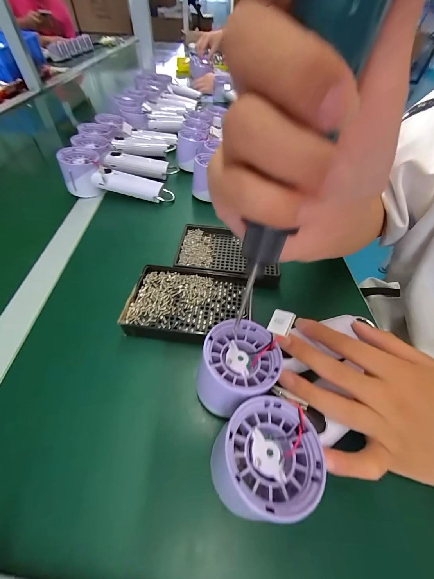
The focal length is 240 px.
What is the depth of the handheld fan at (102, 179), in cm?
42.6
